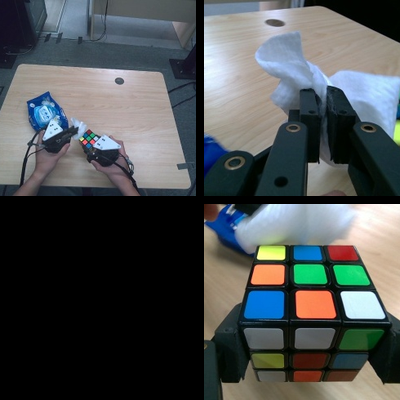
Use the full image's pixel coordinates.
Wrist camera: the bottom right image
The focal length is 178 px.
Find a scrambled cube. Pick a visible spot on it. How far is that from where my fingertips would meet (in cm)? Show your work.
Where the fingertips would meet: at (304, 315), depth ≈ 11.2 cm
Scrambled cube: at (310, 302), depth ≈ 7.4 cm
Ahead = object depth - fingertip depth = 7.4 - 11.2 = -3.8 cm
Right of the fingertips ≈ -0.1 cm
Down from the fingertips ≈ -0.8 cm
Straight-line distance = √(ahead² + right² + down²) = √((-3.8)² + (-0.1)² + (-0.8)²) = 3.9 cm
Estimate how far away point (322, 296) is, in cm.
7.6
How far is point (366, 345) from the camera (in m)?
0.08
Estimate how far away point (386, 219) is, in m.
0.34
